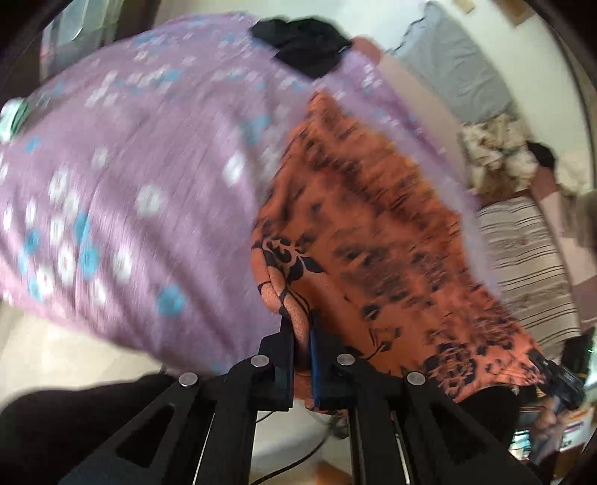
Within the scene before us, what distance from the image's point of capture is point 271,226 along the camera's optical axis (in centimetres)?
17.5

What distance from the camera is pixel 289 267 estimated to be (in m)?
0.132

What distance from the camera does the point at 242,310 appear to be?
150 millimetres

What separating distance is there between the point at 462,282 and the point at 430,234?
113 mm

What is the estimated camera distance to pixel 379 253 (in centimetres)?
24.0

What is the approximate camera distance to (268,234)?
0.169 metres

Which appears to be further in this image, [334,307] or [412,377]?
[334,307]

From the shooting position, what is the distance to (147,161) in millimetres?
149

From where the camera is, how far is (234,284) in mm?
154

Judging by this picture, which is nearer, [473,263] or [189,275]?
[189,275]

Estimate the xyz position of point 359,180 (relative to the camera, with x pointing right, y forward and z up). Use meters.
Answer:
(0.079, 0.272, 0.096)

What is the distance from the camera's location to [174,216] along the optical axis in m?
0.147

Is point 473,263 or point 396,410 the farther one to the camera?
point 473,263

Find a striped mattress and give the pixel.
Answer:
[522, 261]

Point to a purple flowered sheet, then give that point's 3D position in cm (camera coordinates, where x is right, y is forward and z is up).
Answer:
(130,179), at (-13.1, 13.6, 6.0)

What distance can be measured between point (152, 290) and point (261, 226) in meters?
0.093

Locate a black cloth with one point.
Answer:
(302, 44)

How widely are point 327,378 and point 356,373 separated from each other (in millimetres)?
11

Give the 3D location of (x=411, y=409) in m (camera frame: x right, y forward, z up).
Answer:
(0.035, 0.052, -0.047)

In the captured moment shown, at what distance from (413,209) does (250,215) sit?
0.270m
